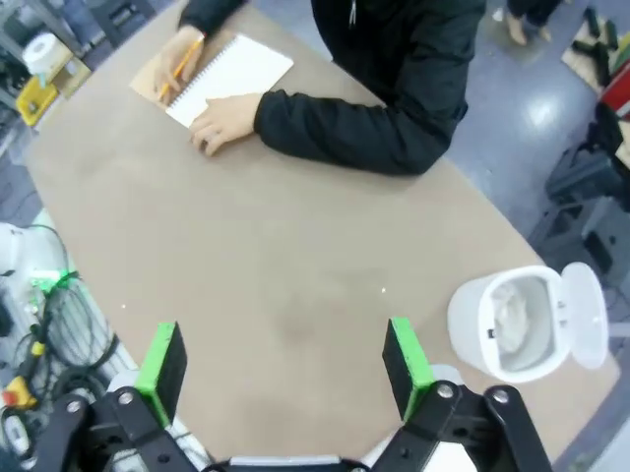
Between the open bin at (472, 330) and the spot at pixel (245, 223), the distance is 36.0 centimetres.
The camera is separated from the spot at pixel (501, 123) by 147.2 centimetres.
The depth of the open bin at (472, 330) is 39.0 centimetres.
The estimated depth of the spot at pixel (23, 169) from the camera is 159.7 centimetres.
